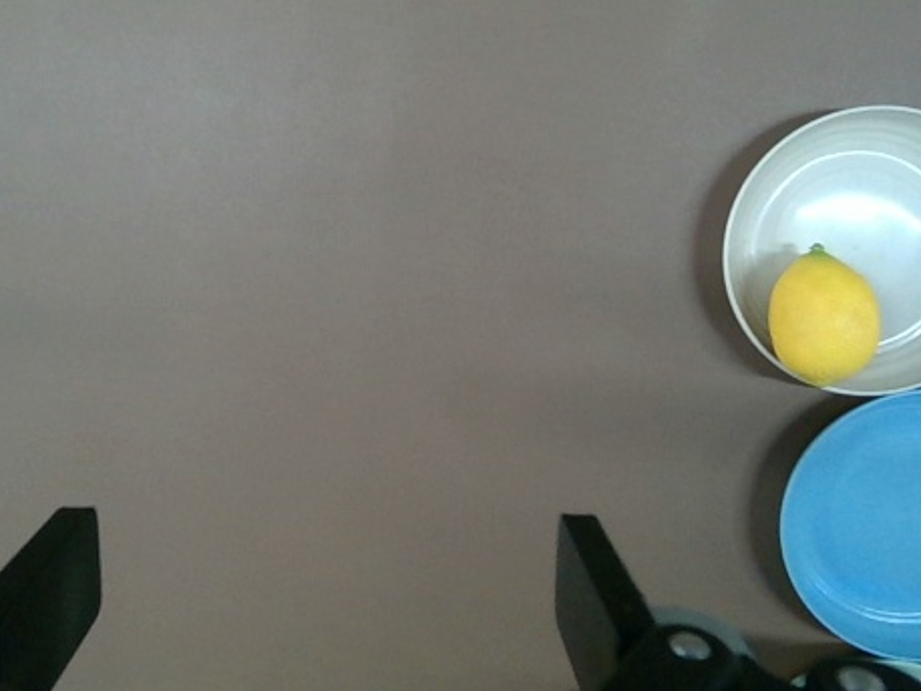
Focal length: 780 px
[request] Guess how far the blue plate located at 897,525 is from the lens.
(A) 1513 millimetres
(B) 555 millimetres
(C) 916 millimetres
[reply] (B) 555 millimetres
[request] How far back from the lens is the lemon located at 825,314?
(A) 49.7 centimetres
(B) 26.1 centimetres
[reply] (A) 49.7 centimetres
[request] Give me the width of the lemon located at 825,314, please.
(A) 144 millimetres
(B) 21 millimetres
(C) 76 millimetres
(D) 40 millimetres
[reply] (C) 76 millimetres
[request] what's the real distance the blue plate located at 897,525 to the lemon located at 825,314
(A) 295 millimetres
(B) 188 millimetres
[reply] (B) 188 millimetres
